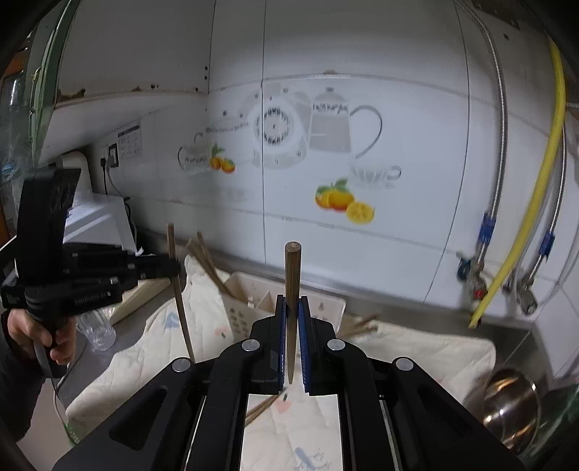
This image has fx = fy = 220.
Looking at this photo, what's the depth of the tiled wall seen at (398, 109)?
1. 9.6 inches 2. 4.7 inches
1
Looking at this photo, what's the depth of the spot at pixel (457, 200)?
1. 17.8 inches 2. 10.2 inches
2
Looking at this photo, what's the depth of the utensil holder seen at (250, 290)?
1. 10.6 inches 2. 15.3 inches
2
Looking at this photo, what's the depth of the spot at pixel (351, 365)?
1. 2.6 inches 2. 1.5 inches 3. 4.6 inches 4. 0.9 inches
1
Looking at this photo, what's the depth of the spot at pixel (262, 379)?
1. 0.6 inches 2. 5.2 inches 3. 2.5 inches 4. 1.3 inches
3
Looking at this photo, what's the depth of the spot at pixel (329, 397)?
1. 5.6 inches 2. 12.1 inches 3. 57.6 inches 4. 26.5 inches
2
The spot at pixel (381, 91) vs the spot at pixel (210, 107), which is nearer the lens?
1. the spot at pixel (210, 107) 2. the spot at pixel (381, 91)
2
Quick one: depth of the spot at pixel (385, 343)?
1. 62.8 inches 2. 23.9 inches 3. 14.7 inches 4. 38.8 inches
3
